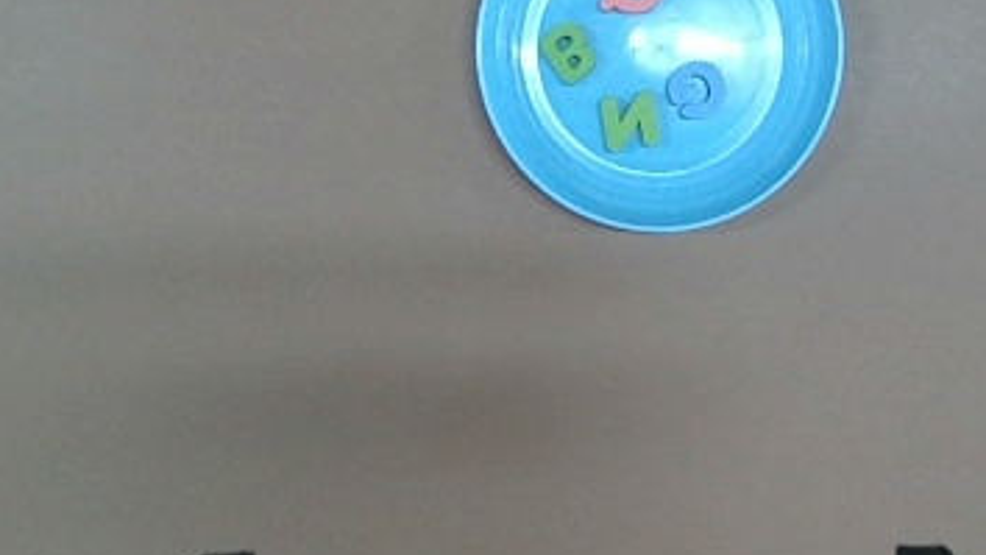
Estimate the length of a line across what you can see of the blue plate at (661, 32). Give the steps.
True span ≈ 19.7 cm
Edge pixels: (477, 47), (842, 47)
Span in the image = 842 - 477 = 365 px
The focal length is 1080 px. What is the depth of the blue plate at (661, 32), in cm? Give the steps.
Depth = focal length · true span / span in the image = 1080 · 19.7 / 365 = 58.3 cm
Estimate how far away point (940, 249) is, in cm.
60.8
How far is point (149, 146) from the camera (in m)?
0.609
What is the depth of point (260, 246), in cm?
61.1
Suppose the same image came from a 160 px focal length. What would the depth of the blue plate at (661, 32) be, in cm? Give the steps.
Depth = focal length · true span / span in the image = 160 · 19.7 / 365 = 8.6 cm
